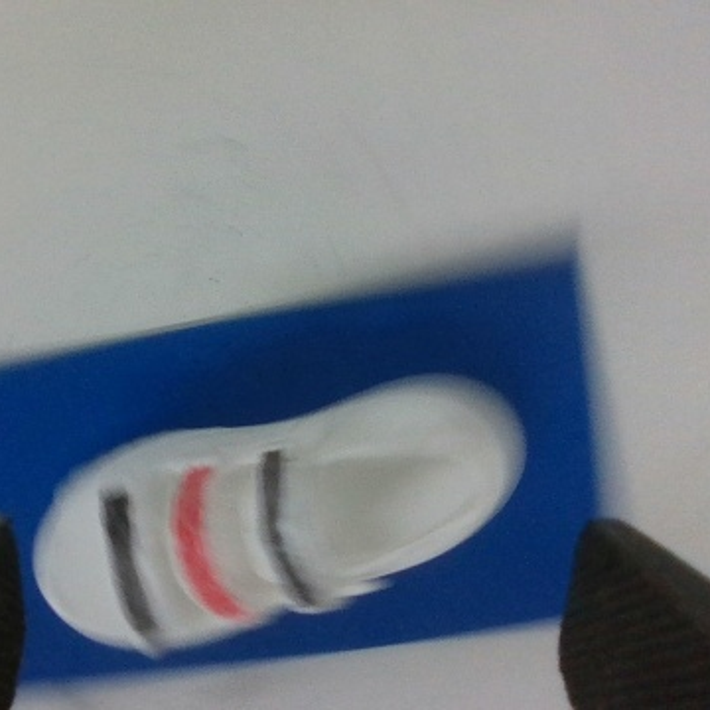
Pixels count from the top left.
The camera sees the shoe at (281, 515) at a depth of 8.6 in.
